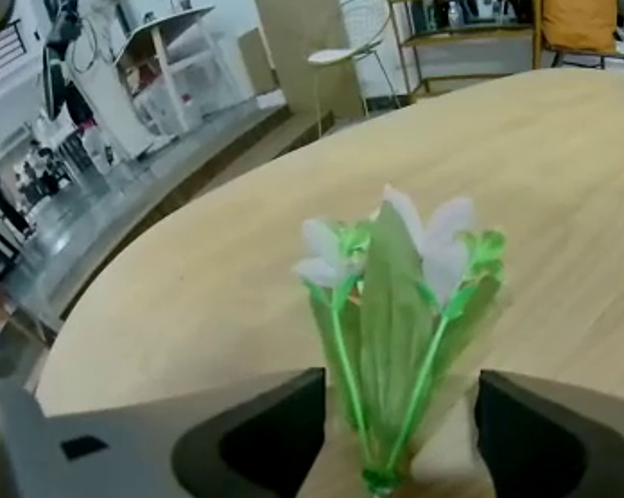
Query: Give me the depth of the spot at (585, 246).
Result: That's 4 in.
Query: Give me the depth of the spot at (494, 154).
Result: That's 7 in.
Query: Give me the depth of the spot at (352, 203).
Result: That's 8 in.
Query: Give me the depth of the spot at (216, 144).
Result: That's 63 in.
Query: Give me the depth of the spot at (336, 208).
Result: That's 8 in.
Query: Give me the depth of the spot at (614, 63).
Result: That's 25 in.
